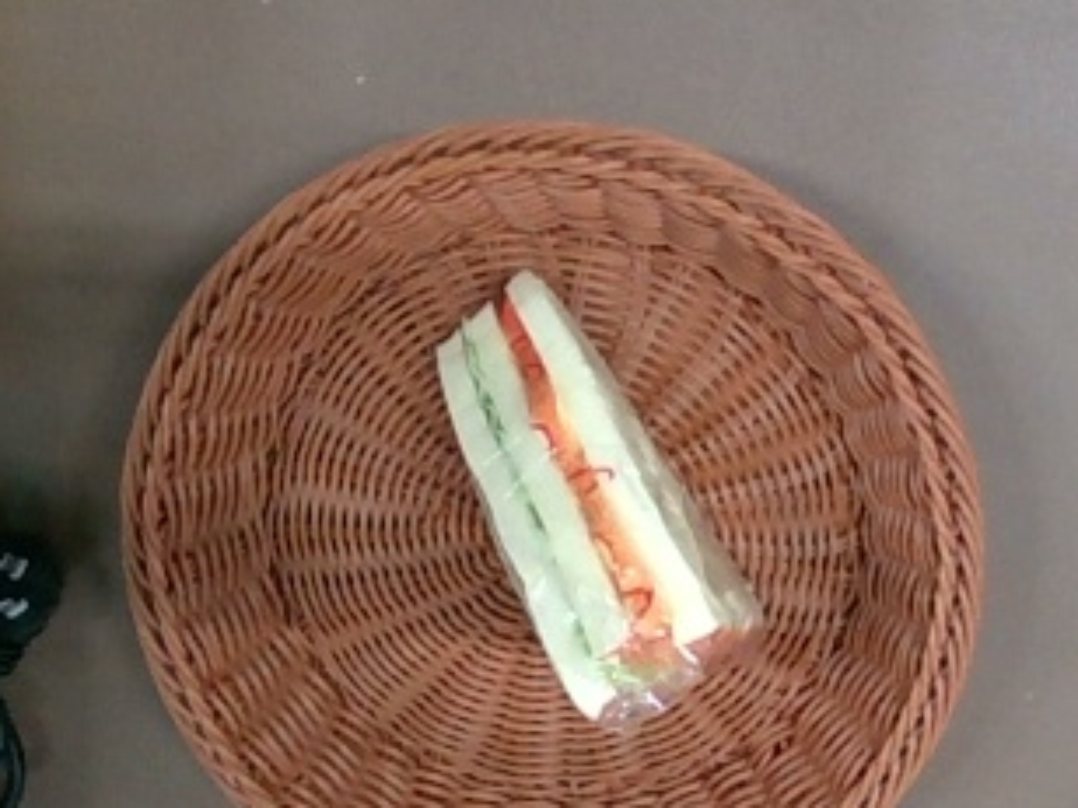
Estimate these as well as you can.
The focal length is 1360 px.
Camera-wise, the basket at [348, 662] or the sandwich, which is closer?
Answer: The sandwich
Does the sandwich measure less than 33 mm from side to side? Answer yes or no.
Answer: No
